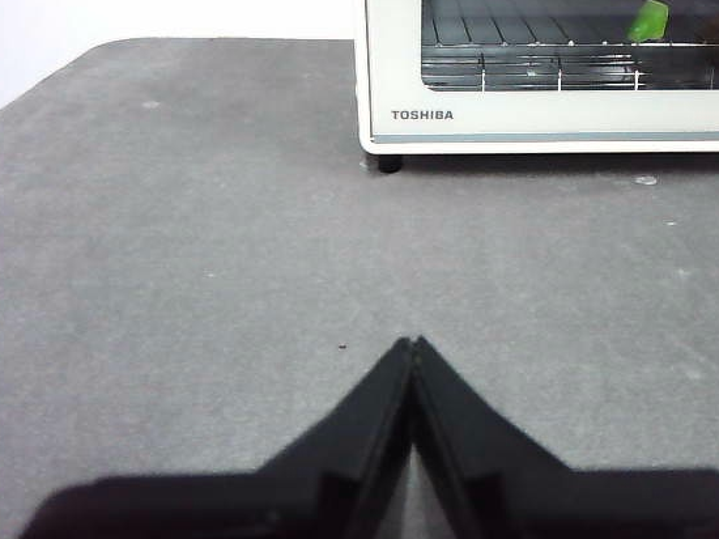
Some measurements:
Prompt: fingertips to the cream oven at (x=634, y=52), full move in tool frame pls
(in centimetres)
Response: right by 14.3; up by 4.9; forward by 28.4

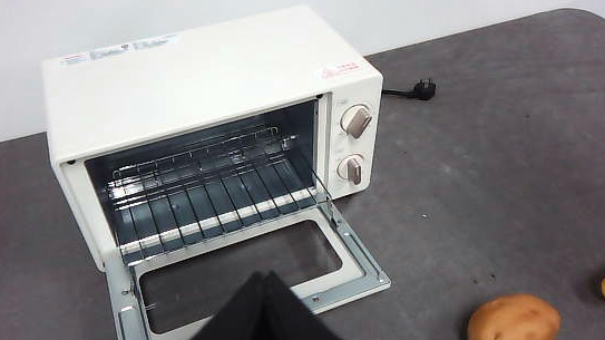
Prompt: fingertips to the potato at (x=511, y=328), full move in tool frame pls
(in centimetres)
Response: right by 24.0; down by 22.8; forward by 29.8

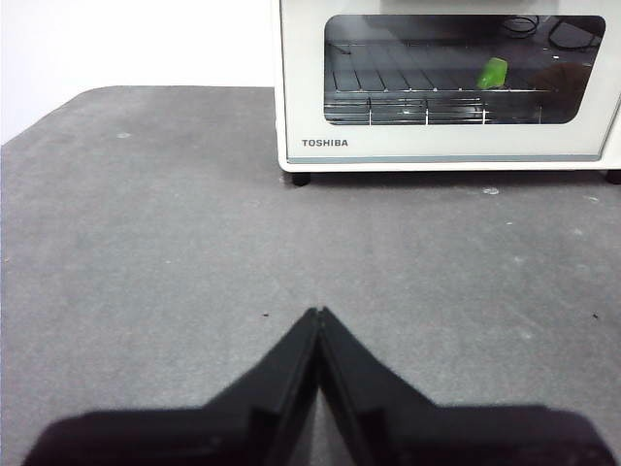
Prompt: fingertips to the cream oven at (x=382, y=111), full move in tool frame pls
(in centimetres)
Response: right by 5.6; up by 3.7; forward by 28.3

